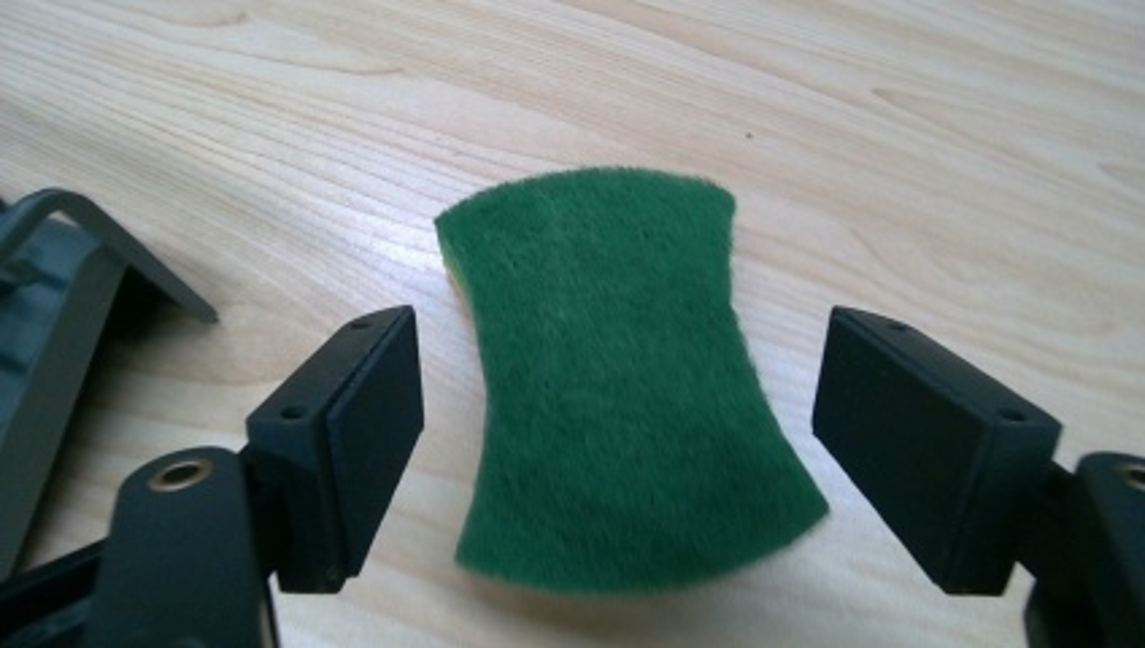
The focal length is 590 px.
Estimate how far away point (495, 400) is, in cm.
12.7
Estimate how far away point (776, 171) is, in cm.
19.1
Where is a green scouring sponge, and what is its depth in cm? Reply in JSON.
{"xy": [646, 490], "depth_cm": 11.9}
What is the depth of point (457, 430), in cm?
15.1
